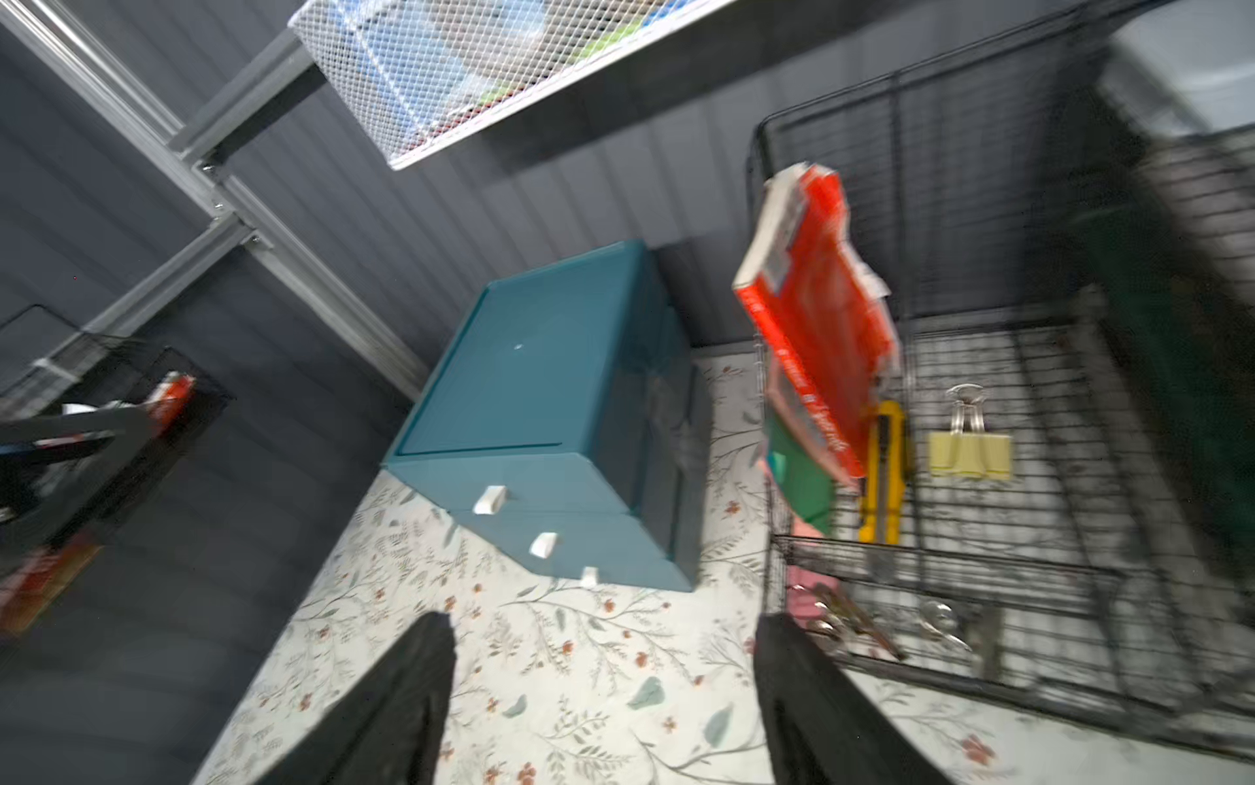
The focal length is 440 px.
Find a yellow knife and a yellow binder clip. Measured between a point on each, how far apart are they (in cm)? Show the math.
Yellow knife: at (883, 469), depth: about 38.1 cm
Yellow binder clip: at (970, 454), depth: about 36.9 cm
Offset in the image plane: about 6.8 cm
Depth offset = 38.1 - 36.9 = 1.2 cm
Total distance = sqrt(offset in the image plane^2 + depth offset^2) = sqrt(6.8^2 + 1.2^2) = 6.9 cm
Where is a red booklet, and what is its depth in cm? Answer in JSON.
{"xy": [816, 318], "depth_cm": 32.4}
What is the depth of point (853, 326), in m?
0.371
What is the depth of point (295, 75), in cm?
46.6
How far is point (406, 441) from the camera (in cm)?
37.1
